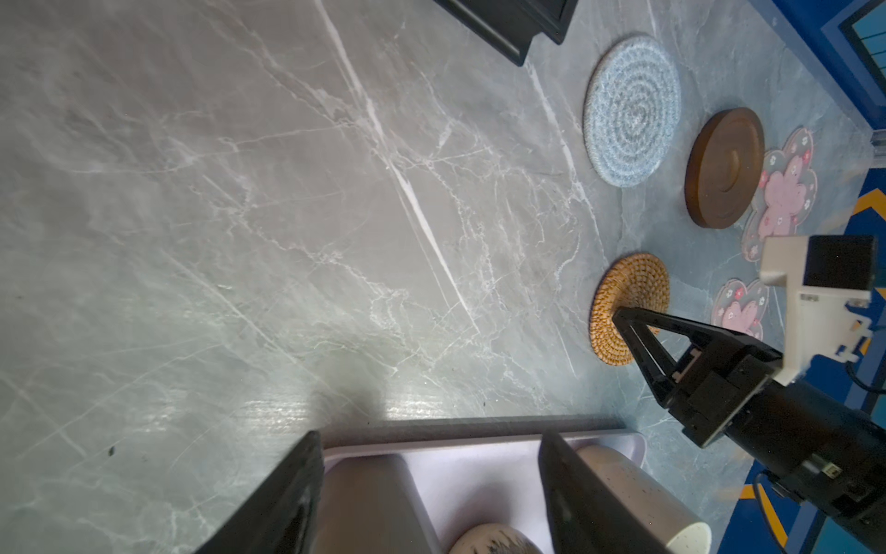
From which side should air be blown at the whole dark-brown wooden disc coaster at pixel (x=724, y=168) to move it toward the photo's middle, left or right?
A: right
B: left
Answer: A
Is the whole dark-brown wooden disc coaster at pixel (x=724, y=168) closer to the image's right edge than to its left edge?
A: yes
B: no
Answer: A
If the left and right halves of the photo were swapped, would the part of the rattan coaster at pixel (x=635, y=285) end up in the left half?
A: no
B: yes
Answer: B
